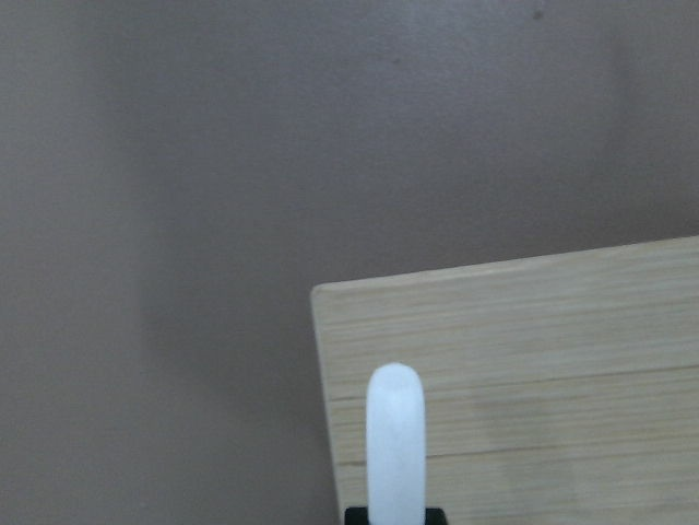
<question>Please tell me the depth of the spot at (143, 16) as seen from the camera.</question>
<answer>20.9 centimeters</answer>
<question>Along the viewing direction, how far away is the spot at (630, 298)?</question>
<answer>16.9 centimeters</answer>
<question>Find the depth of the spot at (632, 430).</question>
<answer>16.8 centimeters</answer>
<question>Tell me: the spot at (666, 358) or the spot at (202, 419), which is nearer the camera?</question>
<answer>the spot at (666, 358)</answer>
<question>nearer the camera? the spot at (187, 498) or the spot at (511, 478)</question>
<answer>the spot at (511, 478)</answer>
